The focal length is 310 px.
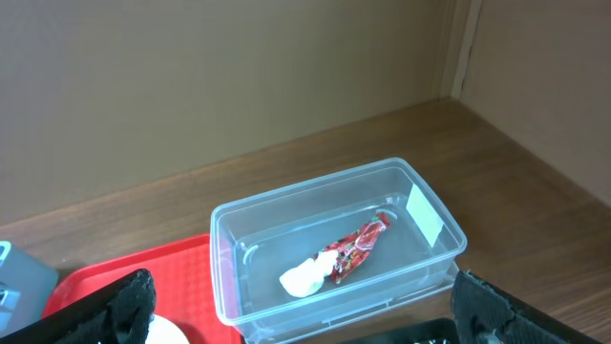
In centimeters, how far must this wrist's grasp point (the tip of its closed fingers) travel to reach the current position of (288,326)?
34.5

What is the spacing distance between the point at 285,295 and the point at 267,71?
0.418 m

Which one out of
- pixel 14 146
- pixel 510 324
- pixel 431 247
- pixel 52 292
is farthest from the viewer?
pixel 14 146

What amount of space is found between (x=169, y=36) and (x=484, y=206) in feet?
2.023

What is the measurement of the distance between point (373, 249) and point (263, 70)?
1.301ft

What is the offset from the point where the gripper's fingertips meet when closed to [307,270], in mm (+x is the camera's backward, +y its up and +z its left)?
(-340, -106, -8)

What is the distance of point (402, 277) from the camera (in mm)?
377

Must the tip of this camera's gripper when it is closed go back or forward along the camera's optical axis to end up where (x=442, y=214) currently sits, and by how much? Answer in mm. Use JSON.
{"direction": "forward", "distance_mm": 321}

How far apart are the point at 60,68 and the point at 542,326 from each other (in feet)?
2.188

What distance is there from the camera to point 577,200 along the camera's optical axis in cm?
51.7

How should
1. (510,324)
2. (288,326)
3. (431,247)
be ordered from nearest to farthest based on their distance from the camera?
(510,324), (288,326), (431,247)

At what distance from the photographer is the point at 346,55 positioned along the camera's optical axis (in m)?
0.647

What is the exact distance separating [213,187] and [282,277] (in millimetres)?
285

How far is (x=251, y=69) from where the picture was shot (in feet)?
1.987

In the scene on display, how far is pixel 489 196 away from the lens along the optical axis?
0.546 meters

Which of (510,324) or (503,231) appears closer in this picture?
(510,324)

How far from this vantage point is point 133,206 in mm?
643

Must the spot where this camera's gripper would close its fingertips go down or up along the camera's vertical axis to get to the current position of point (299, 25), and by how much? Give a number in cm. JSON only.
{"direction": "up", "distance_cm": 30.8}

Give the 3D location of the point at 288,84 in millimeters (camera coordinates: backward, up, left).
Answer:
(-649, 180, 29)

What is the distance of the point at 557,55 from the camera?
524mm

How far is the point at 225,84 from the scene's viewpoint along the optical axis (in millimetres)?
610

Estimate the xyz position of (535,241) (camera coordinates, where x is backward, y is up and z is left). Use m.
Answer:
(-0.473, -0.109, -0.358)

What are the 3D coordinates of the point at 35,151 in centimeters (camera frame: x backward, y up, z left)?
(-58.2, 3.7, 50.7)

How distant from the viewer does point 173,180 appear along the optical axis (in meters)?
0.688

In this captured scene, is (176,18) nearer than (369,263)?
No

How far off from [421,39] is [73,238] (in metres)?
0.825

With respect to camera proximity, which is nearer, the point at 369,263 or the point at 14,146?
the point at 369,263
